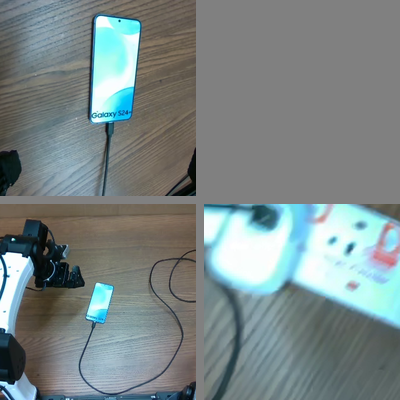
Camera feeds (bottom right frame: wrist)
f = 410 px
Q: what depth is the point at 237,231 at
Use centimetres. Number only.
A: 24.3
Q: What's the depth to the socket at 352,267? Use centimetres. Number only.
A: 27.3
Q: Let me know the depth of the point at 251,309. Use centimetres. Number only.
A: 30.7
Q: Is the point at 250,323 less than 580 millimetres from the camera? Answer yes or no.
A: Yes.
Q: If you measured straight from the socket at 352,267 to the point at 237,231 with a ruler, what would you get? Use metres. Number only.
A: 0.080
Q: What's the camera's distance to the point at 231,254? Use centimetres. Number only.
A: 24.6
